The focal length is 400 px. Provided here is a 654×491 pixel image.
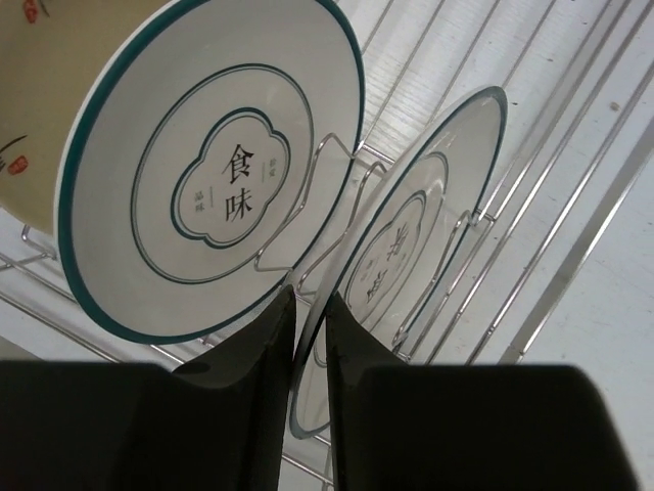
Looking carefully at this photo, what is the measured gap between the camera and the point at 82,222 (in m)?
0.131

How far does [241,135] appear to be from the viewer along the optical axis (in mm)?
185

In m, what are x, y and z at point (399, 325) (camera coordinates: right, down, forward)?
(0.050, 0.052, 0.281)

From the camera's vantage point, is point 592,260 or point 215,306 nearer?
point 215,306

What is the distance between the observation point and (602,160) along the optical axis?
0.278 m

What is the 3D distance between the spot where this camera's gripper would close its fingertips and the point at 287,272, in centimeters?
13.6

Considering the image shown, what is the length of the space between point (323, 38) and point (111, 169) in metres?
0.110

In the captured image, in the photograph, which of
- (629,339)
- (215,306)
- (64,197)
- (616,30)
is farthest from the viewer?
(629,339)

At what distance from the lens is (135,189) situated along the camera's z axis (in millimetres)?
152

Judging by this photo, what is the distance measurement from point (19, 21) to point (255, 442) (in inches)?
6.91

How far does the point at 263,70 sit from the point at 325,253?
14.6 cm

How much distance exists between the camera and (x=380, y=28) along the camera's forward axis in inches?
10.85

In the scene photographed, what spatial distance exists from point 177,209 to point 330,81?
10.2 cm

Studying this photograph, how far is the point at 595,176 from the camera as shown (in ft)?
0.917

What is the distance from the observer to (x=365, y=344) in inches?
3.61

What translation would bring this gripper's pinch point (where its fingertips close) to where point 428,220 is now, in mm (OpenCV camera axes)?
(60, -33, 64)

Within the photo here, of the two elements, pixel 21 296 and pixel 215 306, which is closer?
pixel 215 306

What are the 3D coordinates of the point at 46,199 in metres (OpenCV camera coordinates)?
(-0.130, -0.024, 0.182)

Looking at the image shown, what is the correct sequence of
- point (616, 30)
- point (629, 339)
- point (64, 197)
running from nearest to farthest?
point (64, 197)
point (616, 30)
point (629, 339)

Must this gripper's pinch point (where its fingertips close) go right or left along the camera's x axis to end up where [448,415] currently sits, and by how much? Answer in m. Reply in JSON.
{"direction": "right", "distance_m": 0.016}

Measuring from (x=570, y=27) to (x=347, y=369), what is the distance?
30.8cm

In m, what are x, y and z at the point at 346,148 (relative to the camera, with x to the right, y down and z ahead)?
(0.013, -0.067, 0.260)

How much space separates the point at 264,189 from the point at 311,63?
2.74 inches

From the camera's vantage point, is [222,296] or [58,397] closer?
[58,397]

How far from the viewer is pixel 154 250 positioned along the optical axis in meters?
0.176

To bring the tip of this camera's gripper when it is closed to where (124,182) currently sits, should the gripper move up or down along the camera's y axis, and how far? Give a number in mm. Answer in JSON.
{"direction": "up", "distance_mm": 42}

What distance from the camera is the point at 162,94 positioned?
0.138 metres
